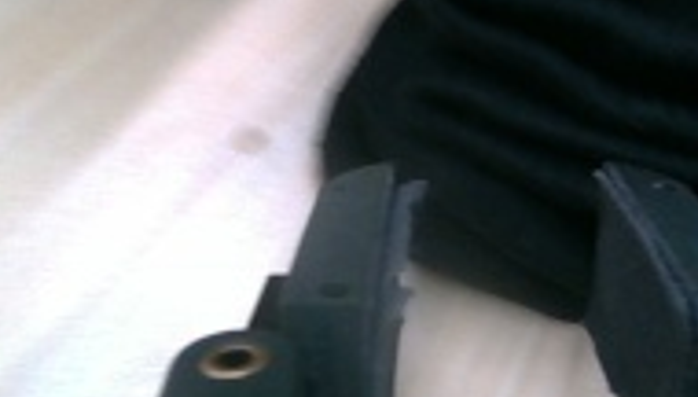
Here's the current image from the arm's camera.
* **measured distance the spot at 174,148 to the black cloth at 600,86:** 8.0 cm.
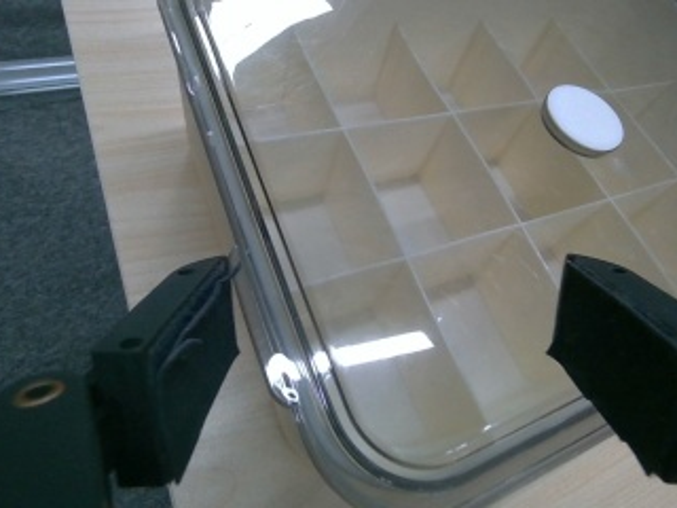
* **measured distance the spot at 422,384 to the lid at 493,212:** 8.3 cm.
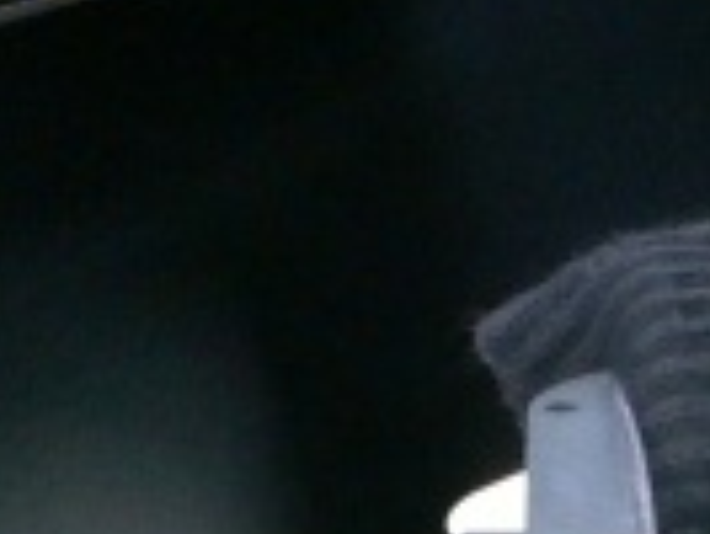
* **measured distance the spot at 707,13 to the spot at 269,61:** 57.7 cm.
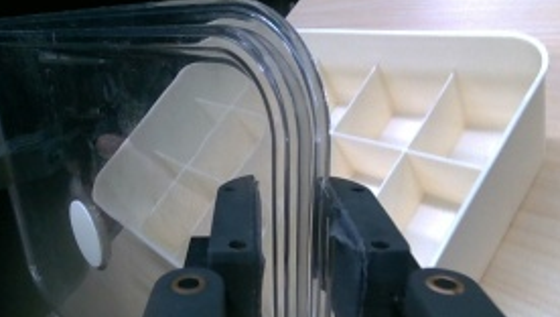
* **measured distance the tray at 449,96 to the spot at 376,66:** 5.7 cm.
